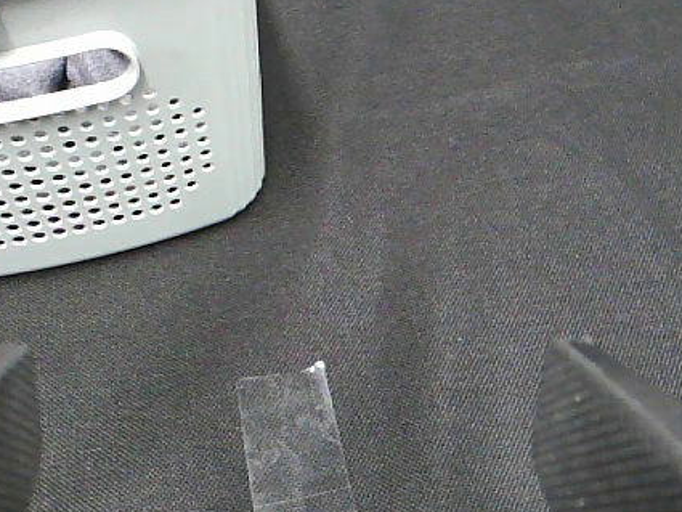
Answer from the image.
- How far is the grey basket located at (97, 178) from me, looking through this camera?
- about 378 millimetres
- I want to know how far the point at (604, 506) is from the grey basket located at (97, 178).
- about 319 millimetres
- Estimate depth: the point at (150, 214).
- about 413 millimetres
